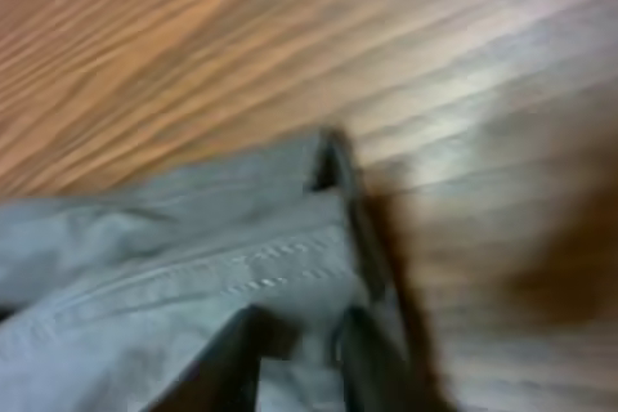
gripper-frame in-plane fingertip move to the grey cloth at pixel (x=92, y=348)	Left by 3.2 inches; down by 2.3 inches.
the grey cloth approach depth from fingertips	1.9 inches.
